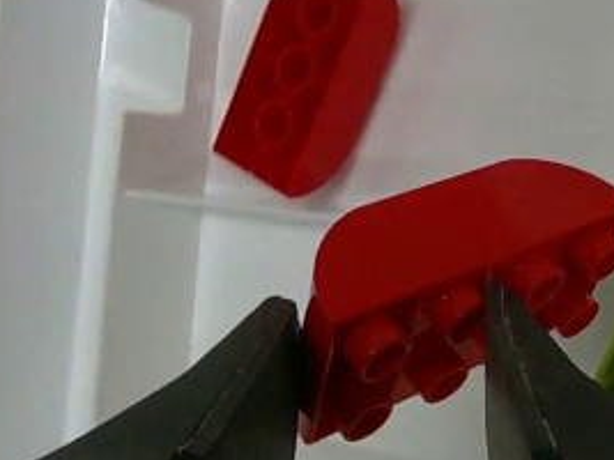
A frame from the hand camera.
Q: Next, the distance between the surface at [355, 8] and the red brick seen at [467, 240].
[1] 6.7cm
[2] 10.4cm
A: 2
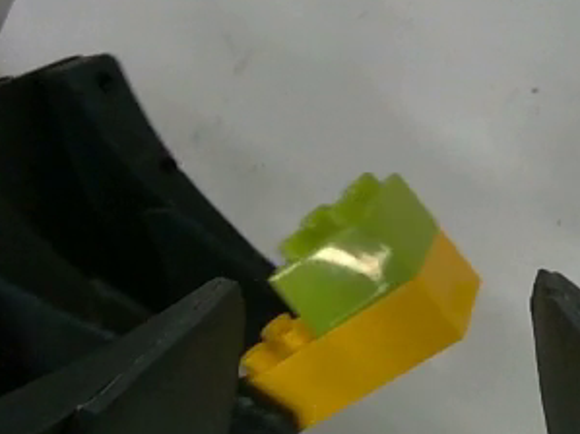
Q: Next, the distance between the surface at [138, 233] and the surface at [253, 376].
[1] 3.4cm
[2] 6.6cm
A: 2
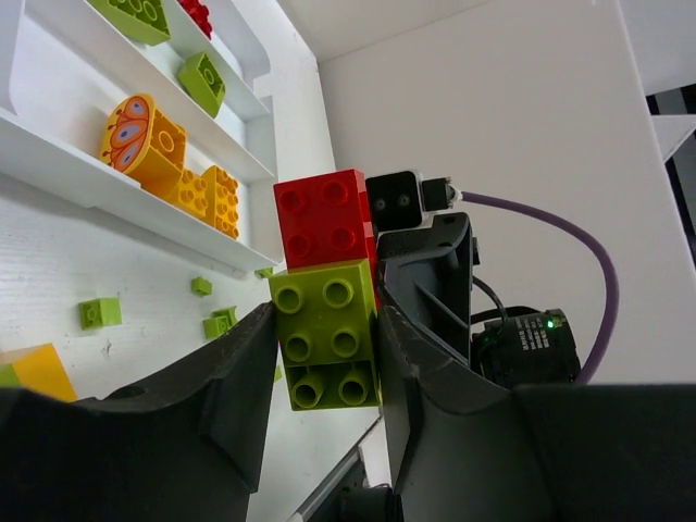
Q: Next, the distance between the surface at [103, 484] and the surface at [471, 174].
[1] 78.8cm
[2] 282.9cm
[3] 41.5cm
[4] 149.3cm
A: 1
